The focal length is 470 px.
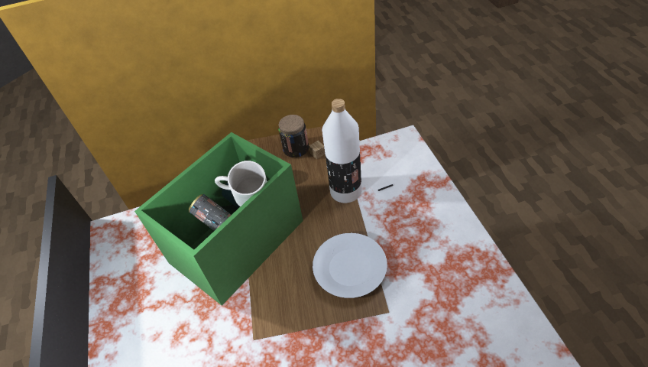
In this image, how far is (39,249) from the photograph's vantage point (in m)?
2.364

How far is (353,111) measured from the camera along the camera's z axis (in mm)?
1790

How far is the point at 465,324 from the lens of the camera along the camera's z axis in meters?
1.020

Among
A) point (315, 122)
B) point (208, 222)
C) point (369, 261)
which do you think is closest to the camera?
point (208, 222)

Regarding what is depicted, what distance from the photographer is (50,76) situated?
133.1 cm

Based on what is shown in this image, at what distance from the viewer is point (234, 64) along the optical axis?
4.882 feet

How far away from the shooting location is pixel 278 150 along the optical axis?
142.6 centimetres

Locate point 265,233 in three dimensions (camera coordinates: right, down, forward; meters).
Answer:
(-0.140, 0.120, 1.119)

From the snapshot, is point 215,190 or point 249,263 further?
point 215,190

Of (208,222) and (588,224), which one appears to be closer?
(208,222)

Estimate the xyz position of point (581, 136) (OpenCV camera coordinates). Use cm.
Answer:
(138.7, -25.4, 252.2)

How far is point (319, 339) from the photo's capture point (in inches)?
40.48

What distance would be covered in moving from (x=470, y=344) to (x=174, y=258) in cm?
68.6

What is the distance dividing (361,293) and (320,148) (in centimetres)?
47.3

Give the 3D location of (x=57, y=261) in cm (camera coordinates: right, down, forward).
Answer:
(-59.7, 17.5, 104.7)

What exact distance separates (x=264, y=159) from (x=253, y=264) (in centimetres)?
25.5

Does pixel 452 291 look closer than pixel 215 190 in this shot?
Yes

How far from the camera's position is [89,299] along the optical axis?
1149 mm

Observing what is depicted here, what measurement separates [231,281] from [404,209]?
48.3 cm

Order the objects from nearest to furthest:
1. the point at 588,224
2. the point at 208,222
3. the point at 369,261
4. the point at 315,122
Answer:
the point at 208,222, the point at 369,261, the point at 315,122, the point at 588,224

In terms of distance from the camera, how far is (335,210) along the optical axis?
4.118 ft

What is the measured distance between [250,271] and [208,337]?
0.176 meters

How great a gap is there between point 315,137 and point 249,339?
65.1cm
